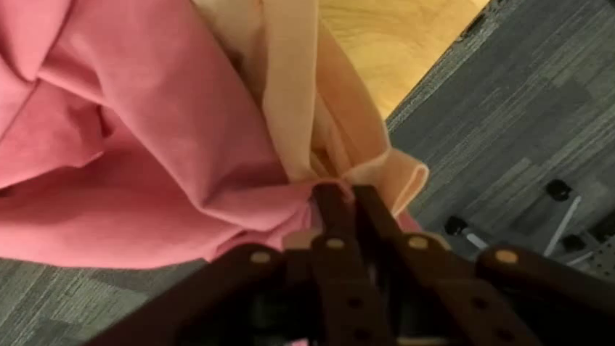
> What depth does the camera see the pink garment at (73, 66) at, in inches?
That's 7.0 in.
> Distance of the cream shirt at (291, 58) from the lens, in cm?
The cream shirt at (291, 58) sits about 17.3 cm away.
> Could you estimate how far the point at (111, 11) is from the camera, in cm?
The camera is 17.1 cm from the point at (111, 11).
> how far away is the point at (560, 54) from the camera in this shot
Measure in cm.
Maybe 156.9 cm.
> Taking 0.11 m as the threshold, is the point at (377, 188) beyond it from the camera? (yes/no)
Yes
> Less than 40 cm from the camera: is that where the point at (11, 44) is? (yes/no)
Yes
